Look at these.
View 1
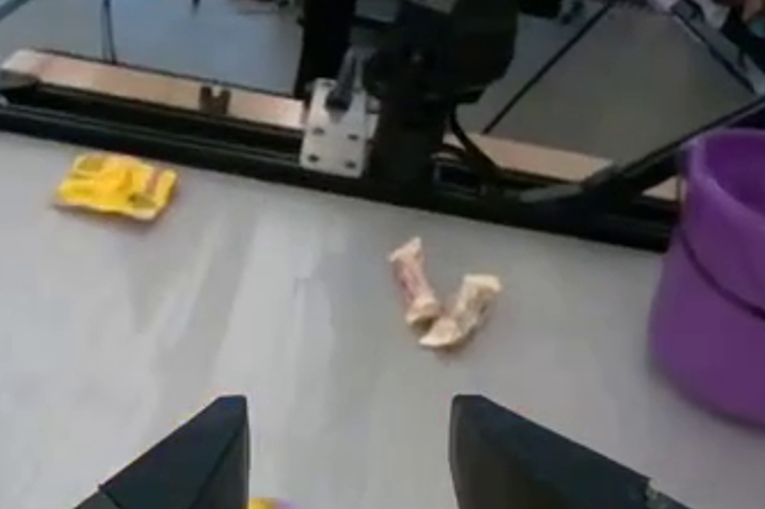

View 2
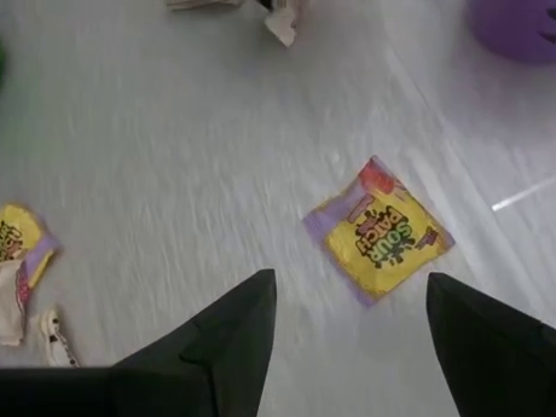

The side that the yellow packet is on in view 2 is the right.
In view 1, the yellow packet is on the left.
